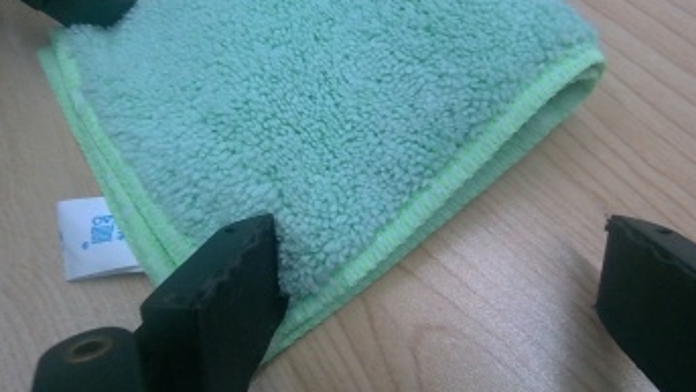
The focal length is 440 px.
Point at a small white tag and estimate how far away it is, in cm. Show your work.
Location: (98, 254)
Endpoints: (92, 197), (103, 275)
Size in pixels = √((103 − 92)² + (275 − 197)²) = 79 px
True size ≈ 1.9 cm
Depth = focal length × true size / size in pixels = 440 × 1.9 / 79 = 10.6 cm
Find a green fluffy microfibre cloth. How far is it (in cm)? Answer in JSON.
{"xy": [327, 100], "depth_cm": 9.8}
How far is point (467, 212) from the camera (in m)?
0.114
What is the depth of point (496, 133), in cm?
10.0
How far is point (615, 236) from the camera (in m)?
0.083
